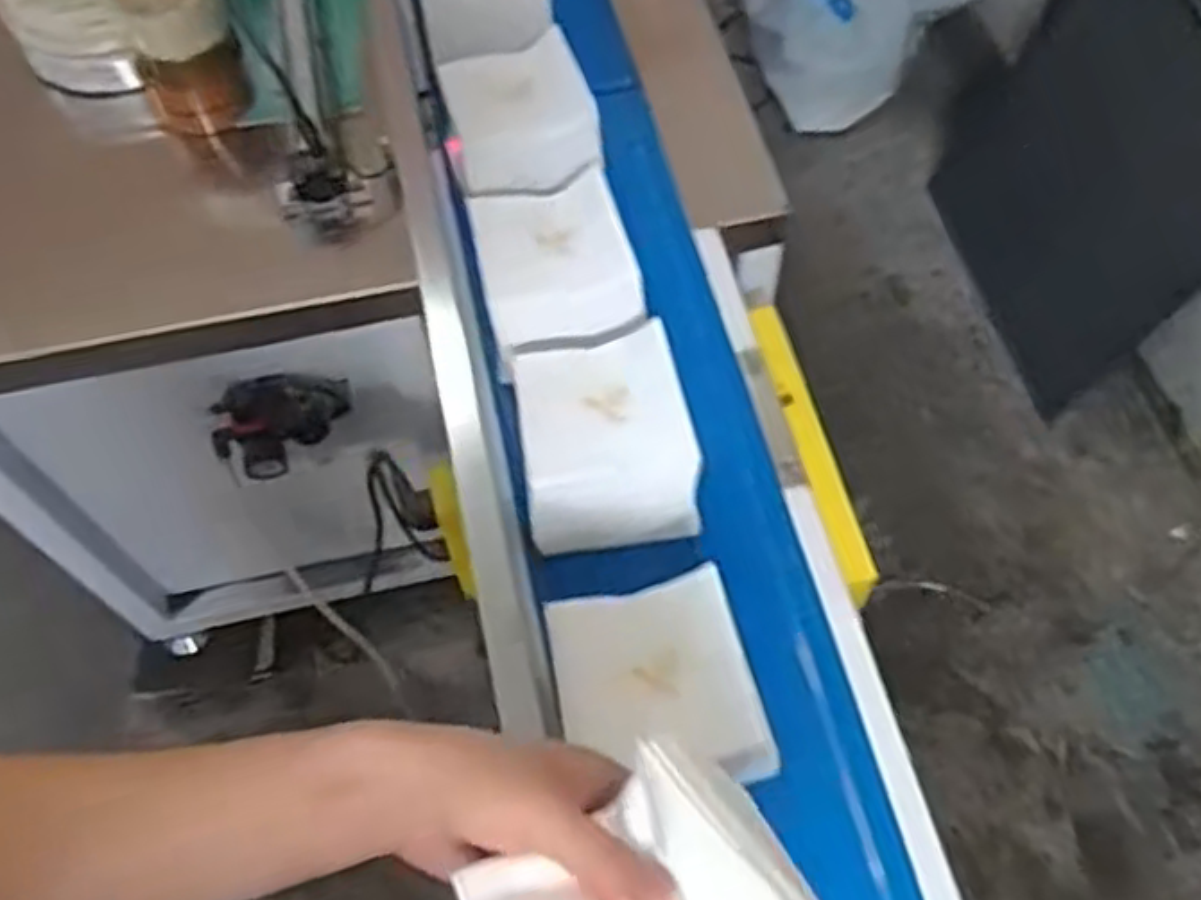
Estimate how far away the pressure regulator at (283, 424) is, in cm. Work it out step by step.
Edge pixels: (207, 409), (352, 409)
Physical size ~ 14.3 cm
Apparent size = 352 - 207 = 145 px
Focal length ~ 1060 px
Distance from the camera = focal length * physical size / apparent size = 1060 * 14.3 / 145 = 104.5 cm
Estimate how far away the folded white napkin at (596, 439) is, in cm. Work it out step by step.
Edge pixels: (649, 319), (682, 539)
Physical size ~ 15.9 cm
Apparent size = sqrt((682 - 649)**2 + (539 - 319)**2) = 222 px
Distance from the camera = focal length * physical size / apparent size = 1060 * 15.9 / 222 = 75.9 cm
